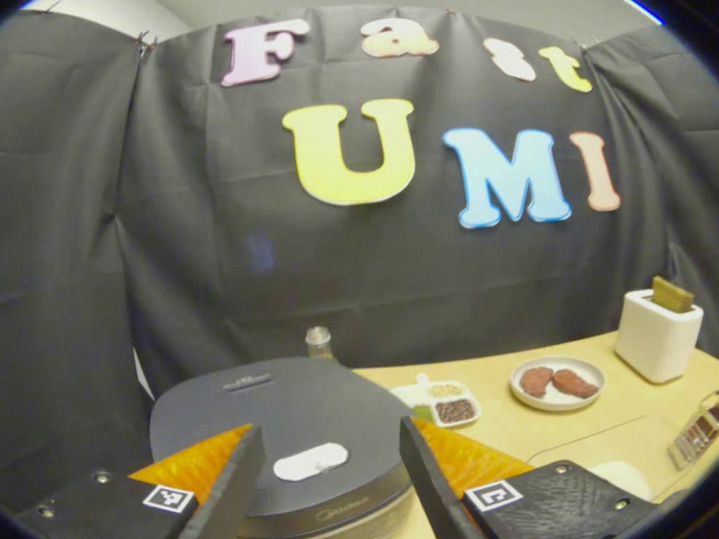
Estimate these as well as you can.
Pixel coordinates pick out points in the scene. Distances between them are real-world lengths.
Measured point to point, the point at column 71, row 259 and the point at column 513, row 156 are 50.4 inches apart.
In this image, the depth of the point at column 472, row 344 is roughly 31.7 inches.
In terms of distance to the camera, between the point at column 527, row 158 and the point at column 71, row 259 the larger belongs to the point at column 527, row 158.
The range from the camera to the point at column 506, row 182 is 30.5 inches.
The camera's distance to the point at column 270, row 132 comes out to 29.6 inches.
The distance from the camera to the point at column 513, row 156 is 30.4 inches.
